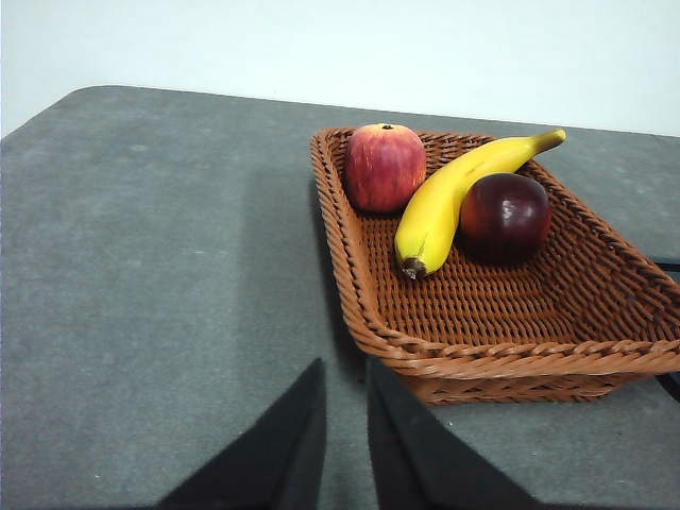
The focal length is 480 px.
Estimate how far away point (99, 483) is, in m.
0.21
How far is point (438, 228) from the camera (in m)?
0.34
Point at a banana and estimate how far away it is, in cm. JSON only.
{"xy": [428, 223], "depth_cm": 33.7}
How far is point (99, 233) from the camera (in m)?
0.37
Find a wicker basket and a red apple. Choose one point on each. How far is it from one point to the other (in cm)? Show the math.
Wicker basket: pixel (575, 323), depth ≈ 31.9 cm
Red apple: pixel (386, 153), depth ≈ 37.8 cm
Offset in the image plane ≈ 17.3 cm
Depth offset = 37.8 - 31.9 = 5.9 cm
Total distance = sqrt(offset in the image plane^2 + depth offset^2) = sqrt(17.3^2 + 5.9^2) = 18.3 cm
